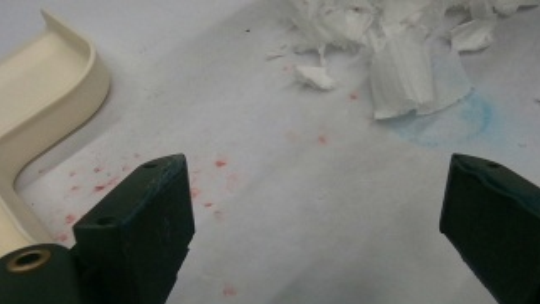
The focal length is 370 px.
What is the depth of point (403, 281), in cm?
12.3
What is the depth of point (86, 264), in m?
0.073
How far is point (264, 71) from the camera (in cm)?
19.0
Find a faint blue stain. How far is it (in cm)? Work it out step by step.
Pixel: (462, 123)
Opposite edges: (405, 138), (491, 109)
Size in pixels = sqrt((491 - 405)^2 + (138 - 109)^2) = 91 px
Actual size: about 4.0 cm
Depth = focal length * actual size / size in pixels = 370 * 4.0 / 91 = 16.3 cm
